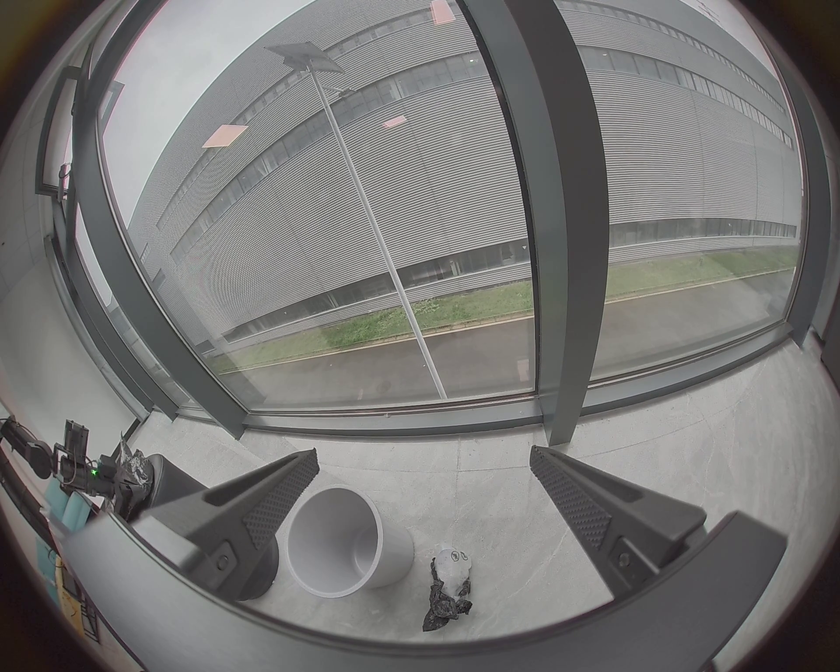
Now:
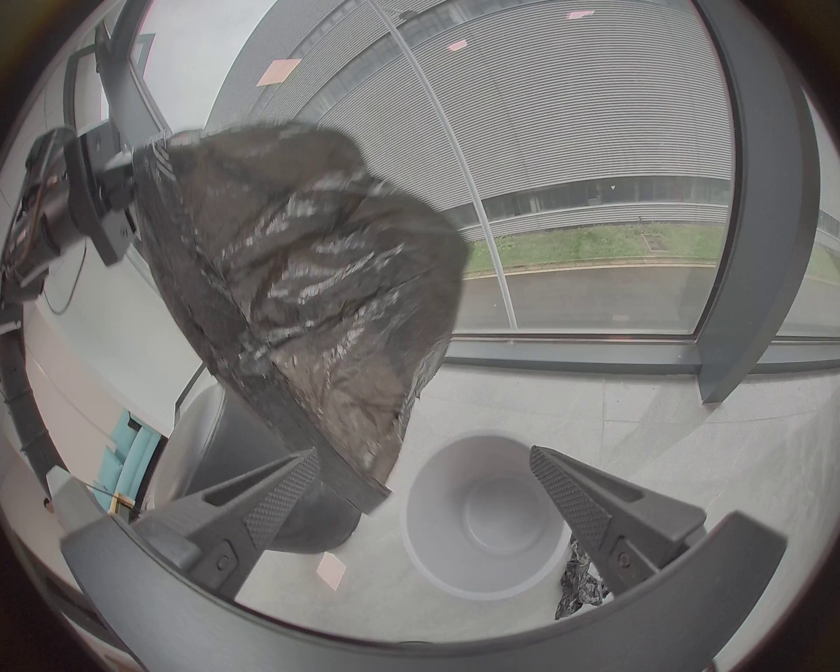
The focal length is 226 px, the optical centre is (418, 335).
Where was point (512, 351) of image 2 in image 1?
[386, 423]
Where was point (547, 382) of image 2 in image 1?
[414, 445]
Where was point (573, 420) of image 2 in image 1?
[433, 474]
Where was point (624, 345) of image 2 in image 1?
[472, 410]
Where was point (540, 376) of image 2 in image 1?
[409, 441]
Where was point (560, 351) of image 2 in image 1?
[421, 420]
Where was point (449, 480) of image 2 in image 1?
[327, 524]
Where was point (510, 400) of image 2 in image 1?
[386, 462]
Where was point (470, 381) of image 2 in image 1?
[358, 449]
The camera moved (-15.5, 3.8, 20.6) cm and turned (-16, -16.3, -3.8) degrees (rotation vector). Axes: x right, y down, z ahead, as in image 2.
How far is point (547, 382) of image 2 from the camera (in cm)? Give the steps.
Match in image 1: (414, 445)
Lens distortion: too large to triangulate
Estimated depth ≈ 52.8 cm
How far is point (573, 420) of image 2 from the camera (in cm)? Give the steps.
Match in image 1: (433, 474)
Lens distortion: too large to triangulate
Estimated depth ≈ 43.8 cm
